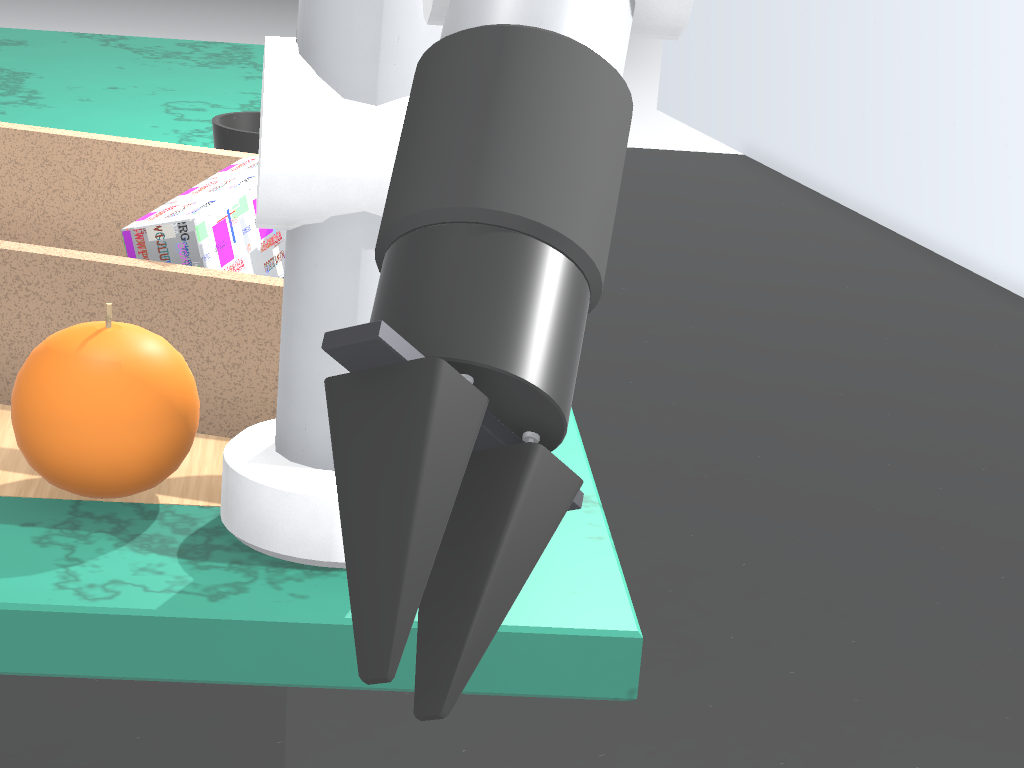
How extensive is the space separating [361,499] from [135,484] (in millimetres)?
376

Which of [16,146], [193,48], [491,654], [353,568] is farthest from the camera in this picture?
[193,48]

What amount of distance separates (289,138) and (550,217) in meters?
0.27

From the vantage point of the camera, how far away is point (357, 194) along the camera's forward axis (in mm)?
971

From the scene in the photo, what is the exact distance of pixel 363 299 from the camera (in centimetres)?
99.0

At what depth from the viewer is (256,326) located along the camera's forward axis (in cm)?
113.1

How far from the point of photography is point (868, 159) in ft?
17.08

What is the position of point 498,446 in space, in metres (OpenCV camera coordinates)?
(-0.004, 0.018, 0.719)

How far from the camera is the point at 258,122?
4.876 ft

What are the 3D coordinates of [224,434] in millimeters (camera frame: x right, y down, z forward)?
(-132, 23, 1149)

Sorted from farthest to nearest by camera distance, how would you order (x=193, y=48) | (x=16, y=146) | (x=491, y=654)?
(x=193, y=48)
(x=16, y=146)
(x=491, y=654)

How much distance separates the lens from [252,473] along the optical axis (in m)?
1.01

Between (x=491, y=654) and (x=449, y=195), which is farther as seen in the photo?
(x=491, y=654)

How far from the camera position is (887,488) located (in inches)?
139.85

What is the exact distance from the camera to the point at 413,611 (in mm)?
672

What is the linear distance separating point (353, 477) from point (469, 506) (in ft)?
0.14

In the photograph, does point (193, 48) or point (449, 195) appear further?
point (193, 48)

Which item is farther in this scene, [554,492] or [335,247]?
[335,247]

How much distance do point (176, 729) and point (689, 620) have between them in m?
0.70

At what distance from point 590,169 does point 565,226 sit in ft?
0.08

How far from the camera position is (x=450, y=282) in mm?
705

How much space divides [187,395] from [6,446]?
0.12 metres

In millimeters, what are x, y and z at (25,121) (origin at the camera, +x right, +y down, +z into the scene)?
(-346, -187, 1780)
